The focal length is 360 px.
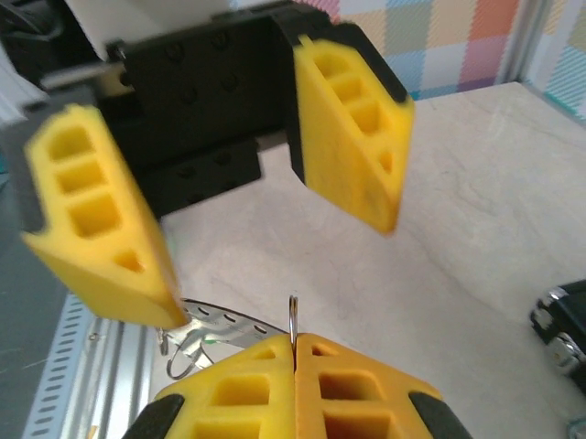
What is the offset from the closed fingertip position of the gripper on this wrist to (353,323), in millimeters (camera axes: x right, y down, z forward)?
(73, 82, 316)

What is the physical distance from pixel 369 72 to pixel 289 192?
464 mm

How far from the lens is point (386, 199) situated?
0.10 metres

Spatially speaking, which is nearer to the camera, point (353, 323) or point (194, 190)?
point (194, 190)

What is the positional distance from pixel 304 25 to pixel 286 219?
0.42 metres

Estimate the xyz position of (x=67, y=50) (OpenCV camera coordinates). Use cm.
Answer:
(-12.0, -9.2, 19.3)

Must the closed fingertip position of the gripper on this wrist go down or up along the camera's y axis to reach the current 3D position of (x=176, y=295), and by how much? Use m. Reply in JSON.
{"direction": "up", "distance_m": 0.018}

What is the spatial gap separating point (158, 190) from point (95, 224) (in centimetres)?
5.9

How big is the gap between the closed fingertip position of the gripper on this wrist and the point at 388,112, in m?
0.07

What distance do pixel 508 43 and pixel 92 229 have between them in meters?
0.89

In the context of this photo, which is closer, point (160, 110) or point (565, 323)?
point (160, 110)

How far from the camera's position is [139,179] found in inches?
5.47

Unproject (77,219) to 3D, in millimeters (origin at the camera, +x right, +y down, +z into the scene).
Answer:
(-51, 0, 86)

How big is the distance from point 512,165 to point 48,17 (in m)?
0.60

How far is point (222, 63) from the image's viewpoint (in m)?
0.13

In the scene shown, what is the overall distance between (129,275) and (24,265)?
0.58 meters

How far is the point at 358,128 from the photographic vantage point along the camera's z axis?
4.00 inches

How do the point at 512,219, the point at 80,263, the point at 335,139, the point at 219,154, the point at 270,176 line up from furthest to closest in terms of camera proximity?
1. the point at 270,176
2. the point at 512,219
3. the point at 219,154
4. the point at 335,139
5. the point at 80,263

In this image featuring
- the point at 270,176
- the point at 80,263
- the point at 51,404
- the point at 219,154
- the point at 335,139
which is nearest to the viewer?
the point at 80,263

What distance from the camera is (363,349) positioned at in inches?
15.16

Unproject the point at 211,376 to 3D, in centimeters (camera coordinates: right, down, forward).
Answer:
(-1.5, 3.1, 7.1)

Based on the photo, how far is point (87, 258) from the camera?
0.08 meters

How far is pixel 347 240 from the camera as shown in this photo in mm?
492

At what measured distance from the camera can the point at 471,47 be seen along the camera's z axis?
723 millimetres

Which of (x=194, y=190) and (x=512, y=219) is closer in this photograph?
(x=194, y=190)

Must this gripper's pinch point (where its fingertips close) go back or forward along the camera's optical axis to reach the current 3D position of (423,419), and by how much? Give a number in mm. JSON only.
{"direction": "back", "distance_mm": 36}

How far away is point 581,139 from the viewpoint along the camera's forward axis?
22.75 inches
